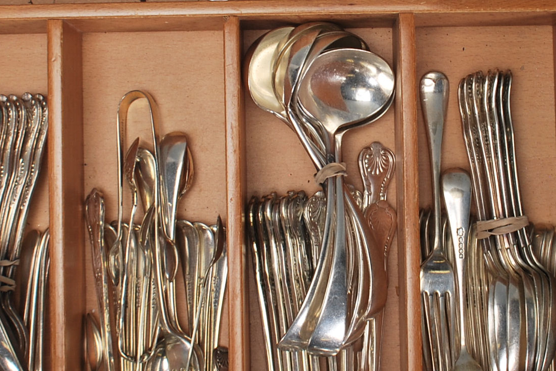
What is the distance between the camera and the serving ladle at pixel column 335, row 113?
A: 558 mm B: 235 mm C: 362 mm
A
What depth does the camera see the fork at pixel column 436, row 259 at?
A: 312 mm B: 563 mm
B
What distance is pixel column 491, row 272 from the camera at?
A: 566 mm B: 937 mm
A
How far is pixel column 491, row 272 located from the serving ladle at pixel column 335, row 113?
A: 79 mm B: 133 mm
B
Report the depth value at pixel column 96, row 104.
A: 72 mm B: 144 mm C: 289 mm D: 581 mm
D
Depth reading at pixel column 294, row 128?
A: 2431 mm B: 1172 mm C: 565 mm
C
